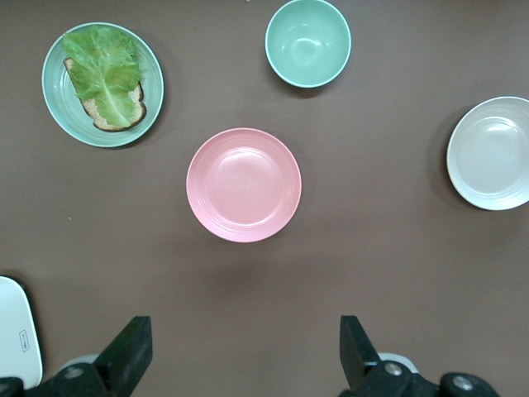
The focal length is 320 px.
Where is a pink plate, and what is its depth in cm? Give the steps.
Position in the image: (243, 174)
Edge pixels: (203, 144), (283, 225)
Span in the image = sqrt((283 - 203)^2 + (225 - 144)^2) = 114 px
Actual span ≈ 19.7 cm
Depth = focal length * actual span / span in the image = 320 * 19.7 / 114 = 55.3 cm
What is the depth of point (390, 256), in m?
0.597
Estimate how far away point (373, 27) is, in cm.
54.6
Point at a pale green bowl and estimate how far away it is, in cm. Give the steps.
Position in the image: (307, 39)
Edge pixels: (265, 43), (350, 43)
Span in the image = 350 - 265 = 85 px
Actual span ≈ 13.6 cm
Depth = focal length * actual span / span in the image = 320 * 13.6 / 85 = 51.2 cm
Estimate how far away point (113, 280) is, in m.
0.594
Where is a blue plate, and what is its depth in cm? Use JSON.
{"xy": [64, 107], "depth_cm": 54.1}
